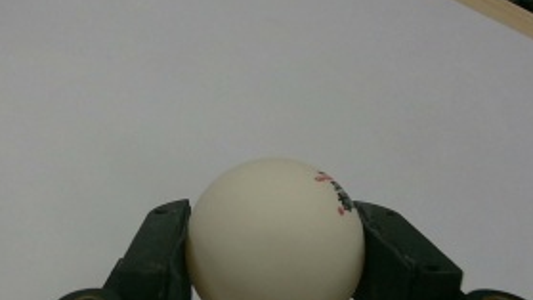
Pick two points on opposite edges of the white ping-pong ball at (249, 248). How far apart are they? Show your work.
Physical span: about 3.5 cm
Opposite edges: (186, 248), (363, 248)
Apparent span = 363 - 186 = 177 px
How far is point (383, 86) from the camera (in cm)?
24.0
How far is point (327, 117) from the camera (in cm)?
22.0
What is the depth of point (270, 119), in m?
0.214
